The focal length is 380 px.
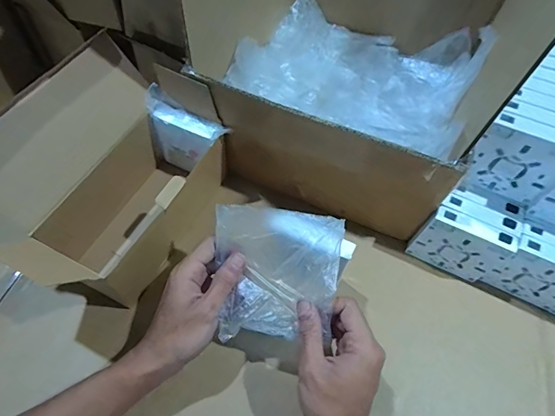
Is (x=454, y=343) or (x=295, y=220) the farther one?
(x=454, y=343)

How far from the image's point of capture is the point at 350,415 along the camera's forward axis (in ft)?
1.002

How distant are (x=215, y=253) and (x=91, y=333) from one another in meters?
0.174

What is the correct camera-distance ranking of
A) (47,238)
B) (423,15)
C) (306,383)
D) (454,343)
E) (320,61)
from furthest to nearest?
(423,15) → (320,61) → (454,343) → (47,238) → (306,383)

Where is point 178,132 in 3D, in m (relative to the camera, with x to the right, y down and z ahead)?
(-0.117, -0.088, 0.448)

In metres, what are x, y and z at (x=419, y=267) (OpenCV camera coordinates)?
(0.176, 0.074, 0.485)

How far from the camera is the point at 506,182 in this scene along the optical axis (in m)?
0.422

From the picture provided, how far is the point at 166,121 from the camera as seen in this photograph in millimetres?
449

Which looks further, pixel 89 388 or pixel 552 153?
pixel 552 153

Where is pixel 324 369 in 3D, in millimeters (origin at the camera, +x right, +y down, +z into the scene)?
(38, 134, 314)

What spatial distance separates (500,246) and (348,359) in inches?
8.43

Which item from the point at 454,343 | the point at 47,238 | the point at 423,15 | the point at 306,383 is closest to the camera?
the point at 306,383

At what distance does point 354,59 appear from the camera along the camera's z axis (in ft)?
1.739

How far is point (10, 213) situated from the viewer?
347mm

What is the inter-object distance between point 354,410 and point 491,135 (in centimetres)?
28.8

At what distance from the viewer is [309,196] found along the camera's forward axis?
1.640 ft

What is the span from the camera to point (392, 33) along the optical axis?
59.1cm

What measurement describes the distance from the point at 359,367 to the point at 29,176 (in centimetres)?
34.6

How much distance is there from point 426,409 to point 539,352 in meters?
0.152

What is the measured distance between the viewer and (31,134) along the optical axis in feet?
1.168

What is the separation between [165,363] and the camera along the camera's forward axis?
0.327 metres

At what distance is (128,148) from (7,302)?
21.5 centimetres
